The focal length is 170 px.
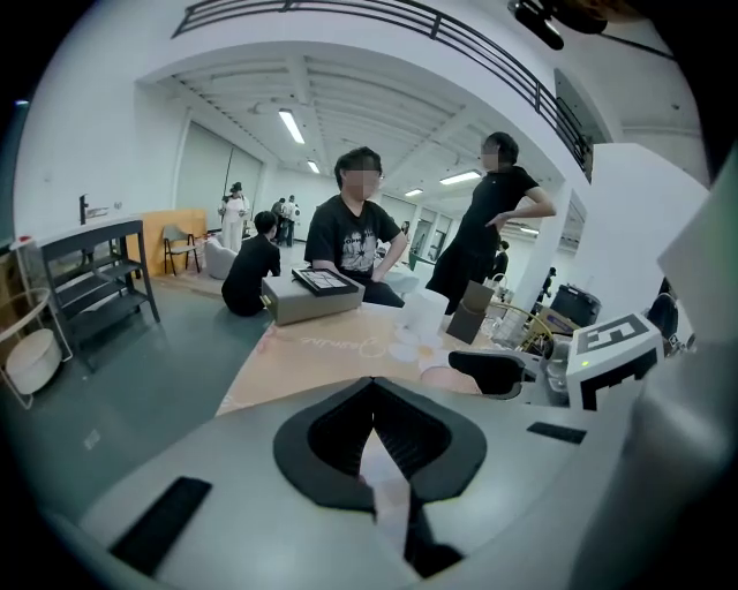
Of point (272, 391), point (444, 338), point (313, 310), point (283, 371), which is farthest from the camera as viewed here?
point (444, 338)

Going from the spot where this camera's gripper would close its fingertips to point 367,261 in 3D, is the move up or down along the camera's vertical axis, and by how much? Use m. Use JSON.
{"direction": "up", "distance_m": 0.229}

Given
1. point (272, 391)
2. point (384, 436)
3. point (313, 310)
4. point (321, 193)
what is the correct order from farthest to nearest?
point (321, 193) → point (313, 310) → point (272, 391) → point (384, 436)

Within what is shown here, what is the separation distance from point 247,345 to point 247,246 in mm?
732

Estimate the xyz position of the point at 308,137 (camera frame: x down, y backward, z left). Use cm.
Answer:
(-321.6, -273.1, 127.2)

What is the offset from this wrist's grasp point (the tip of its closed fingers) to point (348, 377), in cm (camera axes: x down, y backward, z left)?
(7.9, -14.9, 4.2)

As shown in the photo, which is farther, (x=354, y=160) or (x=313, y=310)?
(x=354, y=160)

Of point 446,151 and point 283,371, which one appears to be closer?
point 283,371

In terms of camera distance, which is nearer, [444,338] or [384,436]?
[384,436]

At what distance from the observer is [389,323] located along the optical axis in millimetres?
450

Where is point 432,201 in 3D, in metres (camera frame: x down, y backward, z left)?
(-2.605, -4.362, -1.745)

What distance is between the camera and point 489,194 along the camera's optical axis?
82.8 cm

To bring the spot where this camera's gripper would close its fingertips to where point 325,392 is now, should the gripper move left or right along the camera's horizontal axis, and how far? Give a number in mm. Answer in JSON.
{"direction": "left", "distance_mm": 32}

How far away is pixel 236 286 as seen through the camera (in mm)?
1105

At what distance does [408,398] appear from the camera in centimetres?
7.7

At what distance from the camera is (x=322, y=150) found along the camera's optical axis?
3.26 meters

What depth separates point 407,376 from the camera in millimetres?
290

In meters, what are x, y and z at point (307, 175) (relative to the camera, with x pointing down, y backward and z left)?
(-3.351, -4.191, 1.783)

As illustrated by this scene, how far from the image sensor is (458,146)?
212.2 centimetres

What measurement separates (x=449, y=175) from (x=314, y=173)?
3535mm

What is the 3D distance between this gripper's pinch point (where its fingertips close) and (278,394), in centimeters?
17.4

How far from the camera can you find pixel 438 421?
0.06 m

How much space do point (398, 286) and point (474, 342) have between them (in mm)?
1659

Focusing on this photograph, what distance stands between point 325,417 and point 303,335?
28.4cm

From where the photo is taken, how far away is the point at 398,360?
1.072 feet

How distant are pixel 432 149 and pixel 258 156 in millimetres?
4055

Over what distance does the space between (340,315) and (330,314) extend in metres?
0.03
